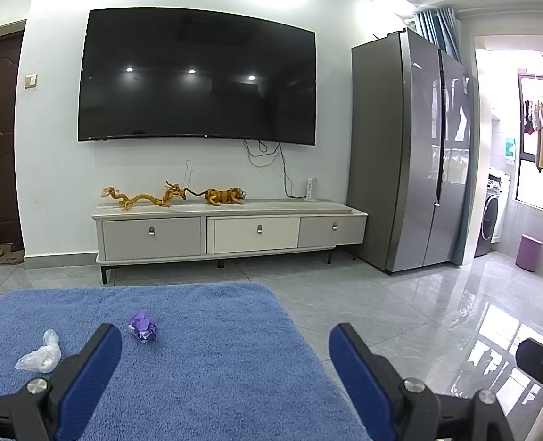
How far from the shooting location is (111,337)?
8.6 centimetres

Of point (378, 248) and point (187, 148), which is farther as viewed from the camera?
point (378, 248)

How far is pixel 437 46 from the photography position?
65.87 inches

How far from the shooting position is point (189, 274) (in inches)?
66.58

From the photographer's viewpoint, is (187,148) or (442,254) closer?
(187,148)

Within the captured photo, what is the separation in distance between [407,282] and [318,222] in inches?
30.61

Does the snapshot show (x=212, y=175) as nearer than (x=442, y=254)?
Yes

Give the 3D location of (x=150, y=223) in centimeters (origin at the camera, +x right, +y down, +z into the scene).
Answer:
(-65.3, 1.0, 147.8)

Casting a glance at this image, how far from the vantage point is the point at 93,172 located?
5.003 feet

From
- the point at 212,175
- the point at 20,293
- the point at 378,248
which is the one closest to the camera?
the point at 20,293

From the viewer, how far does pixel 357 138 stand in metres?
2.178

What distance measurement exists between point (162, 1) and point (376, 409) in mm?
2157

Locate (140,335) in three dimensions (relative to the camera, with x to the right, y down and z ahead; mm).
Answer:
(-188, 167, 366)

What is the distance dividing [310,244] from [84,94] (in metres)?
1.754

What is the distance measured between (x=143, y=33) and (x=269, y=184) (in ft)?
4.424

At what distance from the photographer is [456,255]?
2.279 meters

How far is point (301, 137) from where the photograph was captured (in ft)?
6.556

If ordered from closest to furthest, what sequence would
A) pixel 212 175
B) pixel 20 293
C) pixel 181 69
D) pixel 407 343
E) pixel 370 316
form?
pixel 20 293 < pixel 407 343 < pixel 370 316 < pixel 181 69 < pixel 212 175

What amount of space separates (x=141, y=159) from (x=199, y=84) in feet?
1.947

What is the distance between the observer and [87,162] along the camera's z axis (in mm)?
1496

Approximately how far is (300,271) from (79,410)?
1.872 meters

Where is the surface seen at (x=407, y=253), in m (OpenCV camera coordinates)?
(0.996, 0.216, 1.942)

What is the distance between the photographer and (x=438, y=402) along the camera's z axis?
0.215ft
